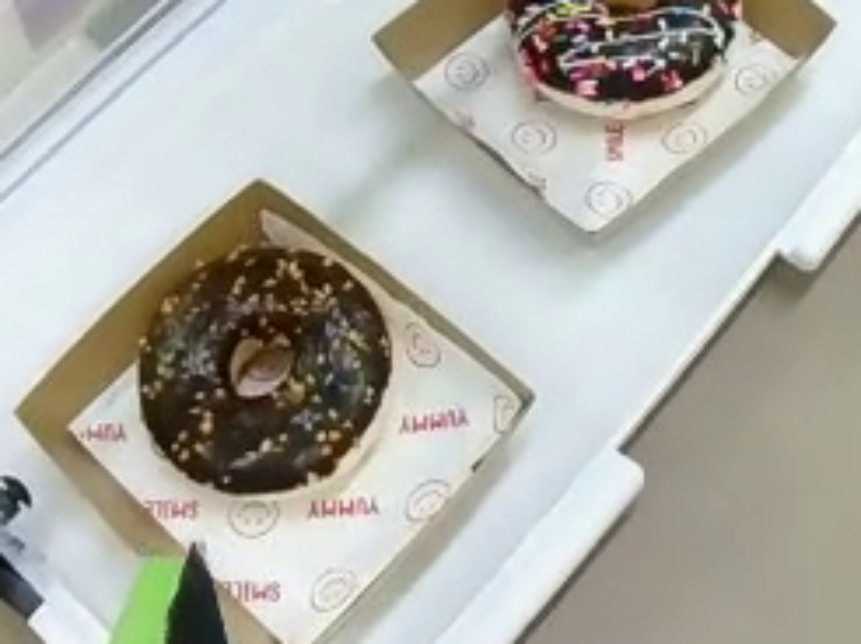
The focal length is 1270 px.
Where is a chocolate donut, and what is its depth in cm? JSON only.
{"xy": [246, 421], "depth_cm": 42.8}
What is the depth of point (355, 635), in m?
0.410
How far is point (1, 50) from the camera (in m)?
0.336
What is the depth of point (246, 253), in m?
0.459
